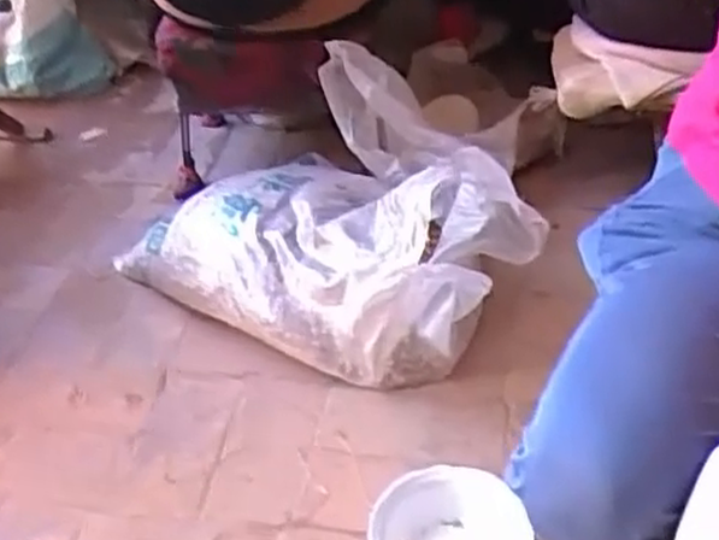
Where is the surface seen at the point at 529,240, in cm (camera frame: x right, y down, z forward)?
(23.0, -4.0, 125.2)

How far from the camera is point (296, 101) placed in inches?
57.74

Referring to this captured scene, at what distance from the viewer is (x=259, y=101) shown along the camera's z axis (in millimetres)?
1484

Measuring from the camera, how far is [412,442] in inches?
45.51

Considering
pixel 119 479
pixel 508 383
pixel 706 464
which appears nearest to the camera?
pixel 706 464

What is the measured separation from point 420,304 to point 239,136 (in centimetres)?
65.8

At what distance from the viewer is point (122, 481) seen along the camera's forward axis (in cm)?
115.8

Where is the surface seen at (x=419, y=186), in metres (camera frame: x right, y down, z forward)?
(0.072, -0.100, 1.107)

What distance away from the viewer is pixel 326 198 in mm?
1331

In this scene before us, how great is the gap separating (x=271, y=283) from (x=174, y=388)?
0.19 metres

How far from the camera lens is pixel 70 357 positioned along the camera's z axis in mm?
1313

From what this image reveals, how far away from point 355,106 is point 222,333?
38.6cm

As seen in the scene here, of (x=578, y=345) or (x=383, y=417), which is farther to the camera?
(x=383, y=417)

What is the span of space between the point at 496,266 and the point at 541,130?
40.2 cm

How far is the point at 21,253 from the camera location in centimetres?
154.6

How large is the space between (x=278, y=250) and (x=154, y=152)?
21.88 inches

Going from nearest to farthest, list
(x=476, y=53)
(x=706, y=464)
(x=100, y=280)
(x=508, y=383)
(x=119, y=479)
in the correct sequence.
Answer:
(x=706, y=464) → (x=119, y=479) → (x=508, y=383) → (x=100, y=280) → (x=476, y=53)

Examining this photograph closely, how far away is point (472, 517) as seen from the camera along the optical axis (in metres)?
1.05

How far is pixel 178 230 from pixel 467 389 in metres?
0.46

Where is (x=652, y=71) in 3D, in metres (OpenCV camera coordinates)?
(0.432, -0.292, 1.357)

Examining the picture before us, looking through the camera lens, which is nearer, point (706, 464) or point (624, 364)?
point (706, 464)

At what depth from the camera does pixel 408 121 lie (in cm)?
132.3

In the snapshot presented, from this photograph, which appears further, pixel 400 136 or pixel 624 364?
pixel 400 136
